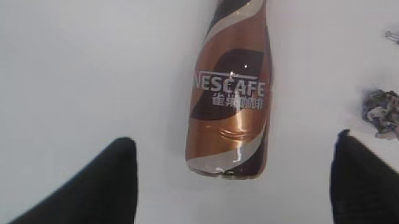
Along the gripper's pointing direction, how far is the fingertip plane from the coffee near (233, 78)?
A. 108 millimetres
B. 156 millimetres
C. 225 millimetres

B

